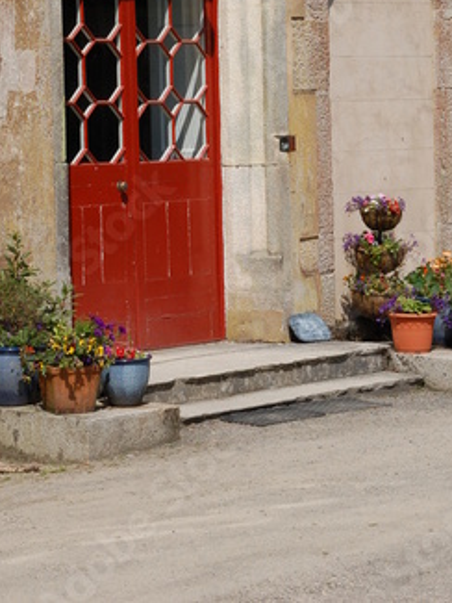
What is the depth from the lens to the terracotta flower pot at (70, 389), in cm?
857.8
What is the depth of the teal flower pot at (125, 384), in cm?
879.7
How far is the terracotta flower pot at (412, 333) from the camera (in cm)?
1064.8
